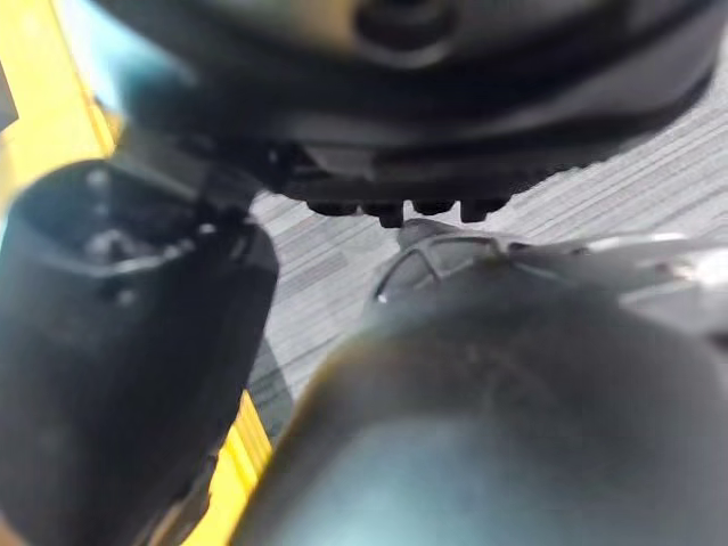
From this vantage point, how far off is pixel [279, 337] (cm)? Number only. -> 63.4
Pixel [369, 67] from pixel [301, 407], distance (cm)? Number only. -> 5.7
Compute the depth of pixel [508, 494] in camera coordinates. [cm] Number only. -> 4.8
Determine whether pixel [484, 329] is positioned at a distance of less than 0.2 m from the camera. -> Yes
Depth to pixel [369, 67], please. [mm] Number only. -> 43
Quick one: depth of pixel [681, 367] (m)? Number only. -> 0.070
